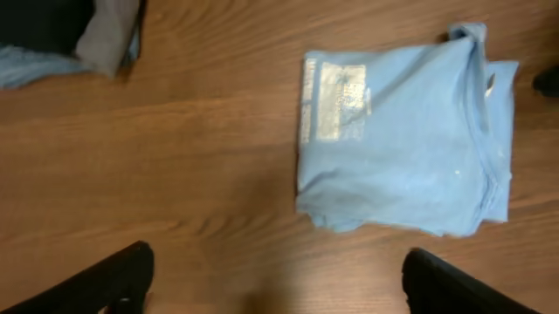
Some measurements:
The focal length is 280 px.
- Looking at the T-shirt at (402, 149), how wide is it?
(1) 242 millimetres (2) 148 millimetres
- (1)
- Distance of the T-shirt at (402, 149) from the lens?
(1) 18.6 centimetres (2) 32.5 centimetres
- (2)
